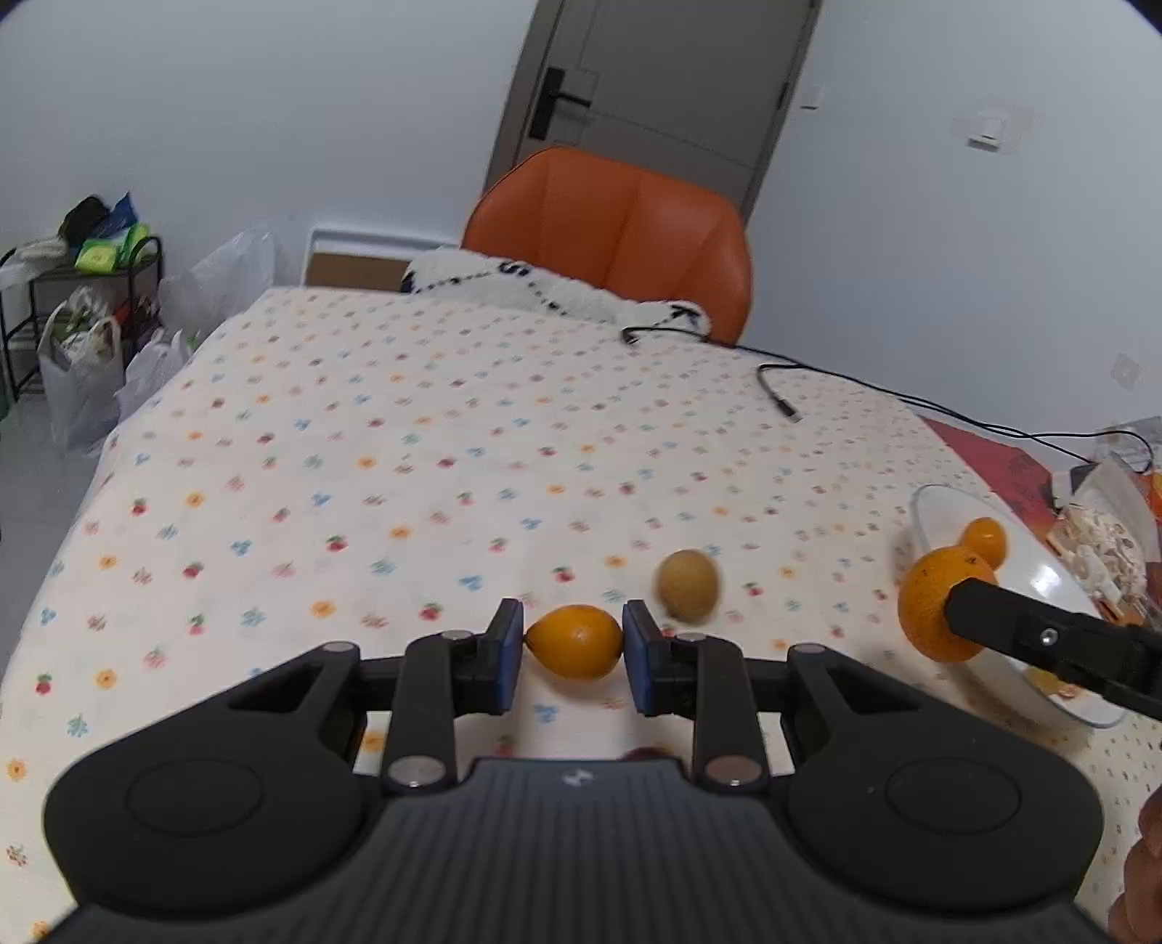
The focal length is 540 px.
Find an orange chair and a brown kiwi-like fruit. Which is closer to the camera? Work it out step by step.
Orange chair: at (618, 225), depth: about 83.9 cm
Brown kiwi-like fruit: at (688, 585), depth: about 19.9 cm
Depths: 19.9 < 83.9
Closer to the camera: brown kiwi-like fruit
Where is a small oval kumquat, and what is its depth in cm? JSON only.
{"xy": [576, 640], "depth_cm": 14.4}
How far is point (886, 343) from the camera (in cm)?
111.7
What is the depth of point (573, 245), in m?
0.840
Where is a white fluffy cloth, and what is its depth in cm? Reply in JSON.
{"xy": [523, 287], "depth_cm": 75.0}
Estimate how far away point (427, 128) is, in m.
1.238
